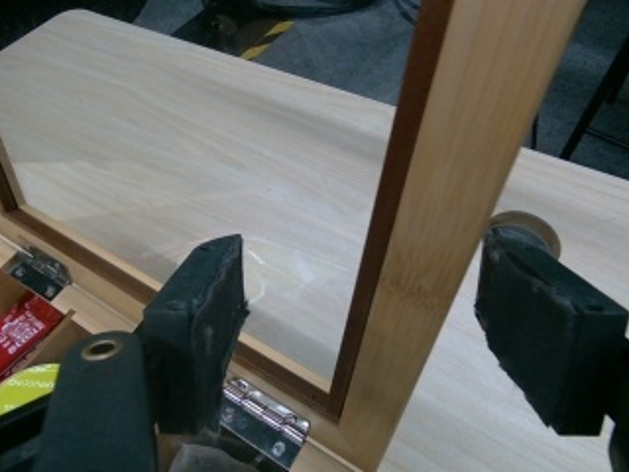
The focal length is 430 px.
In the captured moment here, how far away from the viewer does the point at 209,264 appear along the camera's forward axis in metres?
0.085

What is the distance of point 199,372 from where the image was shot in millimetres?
71

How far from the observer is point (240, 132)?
1.184 ft

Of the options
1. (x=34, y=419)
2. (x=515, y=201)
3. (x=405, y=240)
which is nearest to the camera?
(x=34, y=419)

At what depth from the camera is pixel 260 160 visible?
342mm

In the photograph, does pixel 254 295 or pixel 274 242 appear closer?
pixel 254 295

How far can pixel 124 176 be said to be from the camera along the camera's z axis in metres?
0.345

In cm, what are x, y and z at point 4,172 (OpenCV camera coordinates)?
(-14.5, -3.0, 20.1)

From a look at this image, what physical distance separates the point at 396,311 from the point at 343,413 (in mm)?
56

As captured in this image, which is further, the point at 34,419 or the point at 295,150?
the point at 295,150

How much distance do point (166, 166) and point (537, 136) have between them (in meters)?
1.134

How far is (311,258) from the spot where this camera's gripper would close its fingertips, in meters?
0.176

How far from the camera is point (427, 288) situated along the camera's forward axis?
0.098m

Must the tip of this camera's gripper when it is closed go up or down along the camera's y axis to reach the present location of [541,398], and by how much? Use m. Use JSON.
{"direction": "down", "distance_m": 0.021}

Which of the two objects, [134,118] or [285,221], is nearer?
[285,221]

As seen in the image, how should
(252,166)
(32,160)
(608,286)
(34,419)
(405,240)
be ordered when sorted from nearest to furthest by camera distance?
(34,419), (405,240), (608,286), (252,166), (32,160)

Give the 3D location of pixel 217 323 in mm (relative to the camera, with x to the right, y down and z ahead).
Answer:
(-18, 16, 80)

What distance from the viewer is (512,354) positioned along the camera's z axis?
3.35 inches

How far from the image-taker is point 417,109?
8.0 centimetres

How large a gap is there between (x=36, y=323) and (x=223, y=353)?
0.603 feet

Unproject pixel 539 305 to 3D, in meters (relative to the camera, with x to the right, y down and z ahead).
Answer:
(0.040, 0.012, 0.075)

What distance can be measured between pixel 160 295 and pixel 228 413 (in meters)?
0.111

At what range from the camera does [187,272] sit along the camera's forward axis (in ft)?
0.270

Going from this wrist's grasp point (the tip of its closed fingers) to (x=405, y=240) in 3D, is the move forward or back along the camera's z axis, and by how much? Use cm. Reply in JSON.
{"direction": "back", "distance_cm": 1.8}

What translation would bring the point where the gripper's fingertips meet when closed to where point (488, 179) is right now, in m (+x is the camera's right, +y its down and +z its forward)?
(0.021, -0.019, -0.033)

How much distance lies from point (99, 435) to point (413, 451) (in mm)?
205

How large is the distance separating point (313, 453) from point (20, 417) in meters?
0.116
